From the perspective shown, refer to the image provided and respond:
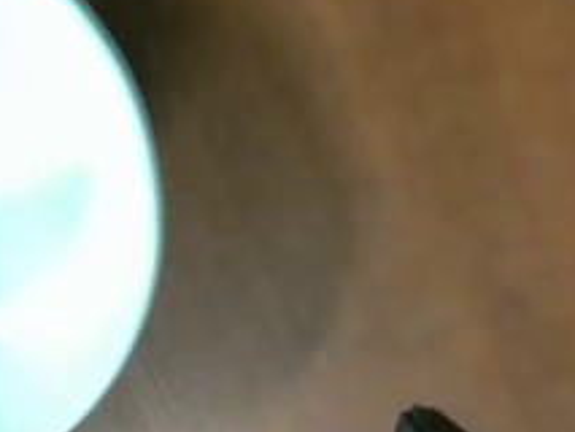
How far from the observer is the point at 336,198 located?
8.12 inches

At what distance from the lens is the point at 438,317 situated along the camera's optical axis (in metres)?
0.22

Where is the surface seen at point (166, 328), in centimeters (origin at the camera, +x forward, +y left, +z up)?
(21.4, 3.0, -2.7)

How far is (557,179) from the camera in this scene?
8.18 inches

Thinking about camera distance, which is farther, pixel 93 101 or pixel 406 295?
pixel 406 295

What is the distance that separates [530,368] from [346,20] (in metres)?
0.10

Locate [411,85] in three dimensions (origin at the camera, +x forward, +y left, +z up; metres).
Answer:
(0.199, -0.027, 0.029)

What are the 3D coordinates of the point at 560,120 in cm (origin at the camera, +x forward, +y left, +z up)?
(20.4, -5.9, 2.2)

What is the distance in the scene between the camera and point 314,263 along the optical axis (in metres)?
0.21

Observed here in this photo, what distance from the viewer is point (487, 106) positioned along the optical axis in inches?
7.95

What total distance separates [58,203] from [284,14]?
0.07 meters

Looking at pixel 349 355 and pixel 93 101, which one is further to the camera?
pixel 349 355

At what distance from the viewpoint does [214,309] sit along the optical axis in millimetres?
213

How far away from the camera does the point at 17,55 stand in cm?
18.9

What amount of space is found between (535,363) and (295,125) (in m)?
0.08

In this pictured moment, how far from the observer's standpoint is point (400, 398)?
0.22 meters

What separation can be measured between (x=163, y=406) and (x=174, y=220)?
0.05 m

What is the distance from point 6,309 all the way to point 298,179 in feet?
0.25

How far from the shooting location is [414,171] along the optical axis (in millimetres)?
205

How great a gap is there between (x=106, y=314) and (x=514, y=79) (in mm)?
103
